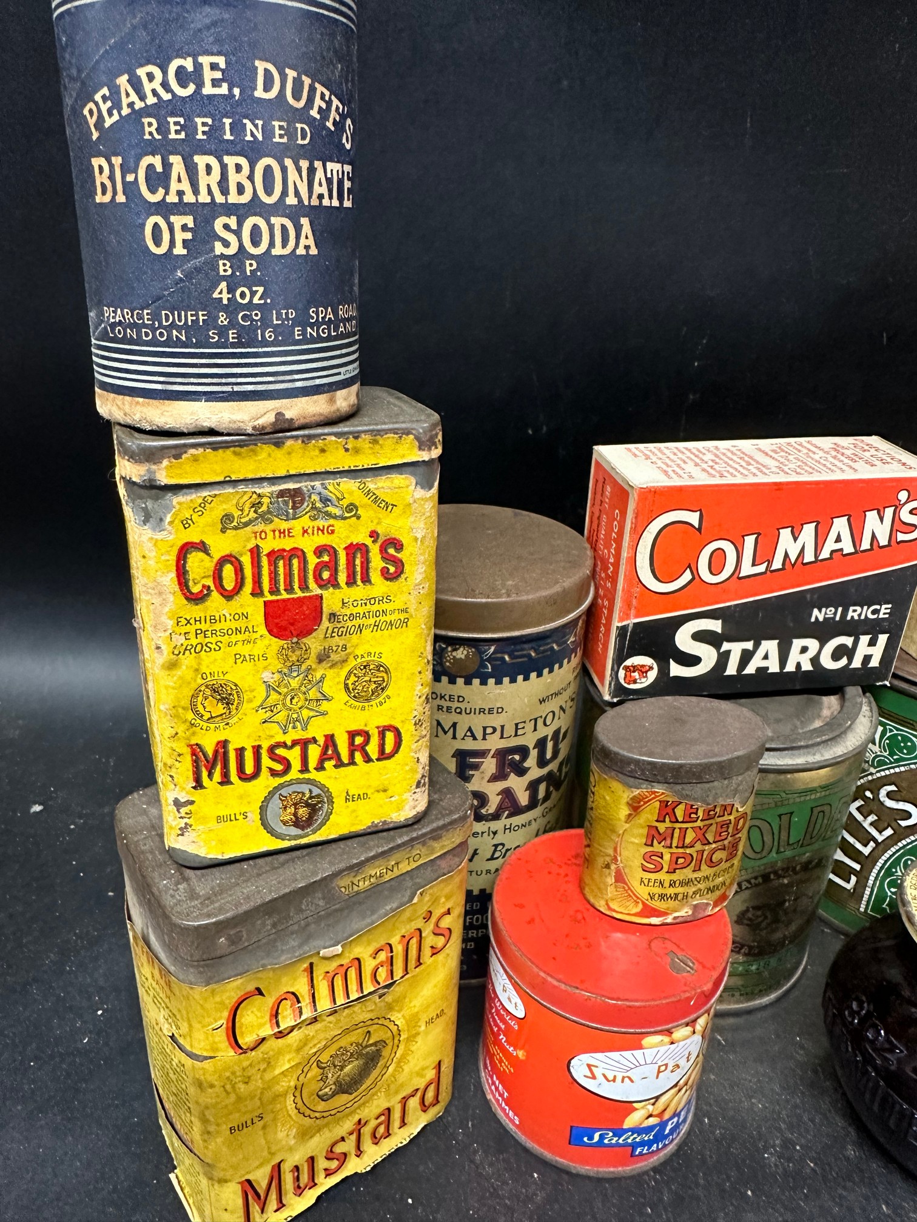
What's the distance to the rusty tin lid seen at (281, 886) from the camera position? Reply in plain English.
About 32 cm.
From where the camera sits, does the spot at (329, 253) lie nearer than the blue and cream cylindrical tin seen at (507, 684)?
Yes
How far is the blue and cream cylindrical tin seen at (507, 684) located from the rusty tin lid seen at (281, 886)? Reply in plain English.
It comes to 10 cm.
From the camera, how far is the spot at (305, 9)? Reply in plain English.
Depth: 26 cm.
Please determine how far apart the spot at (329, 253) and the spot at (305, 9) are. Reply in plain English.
Roughly 5 cm.
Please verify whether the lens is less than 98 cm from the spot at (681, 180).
Yes
